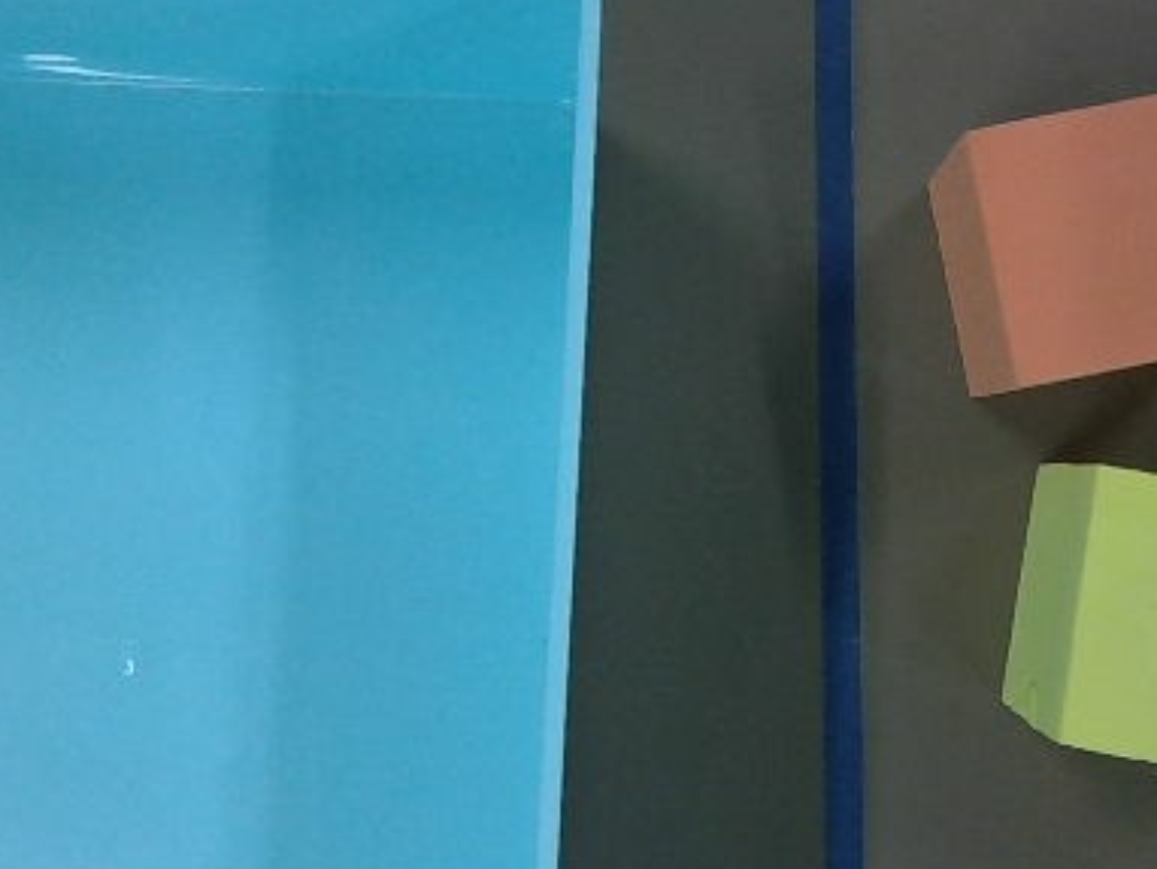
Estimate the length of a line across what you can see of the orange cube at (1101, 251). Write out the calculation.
Physical size: about 6.1 cm
Endpoints: (1072, 111), (1126, 369)
Apparent size = sqrt((1126 - 1072)^2 + (369 - 111)^2) = 264 px
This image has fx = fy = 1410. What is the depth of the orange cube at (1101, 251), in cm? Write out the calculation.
Distance = focal length * physical size / apparent size = 1410 * 6.1 / 264 = 32.6 cm
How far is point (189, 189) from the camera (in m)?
0.372
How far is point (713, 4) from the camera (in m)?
0.384
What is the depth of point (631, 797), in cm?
36.8
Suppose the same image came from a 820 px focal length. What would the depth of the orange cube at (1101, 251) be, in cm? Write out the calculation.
Distance = focal length * physical size / apparent size = 820 * 6.1 / 264 = 18.9 cm
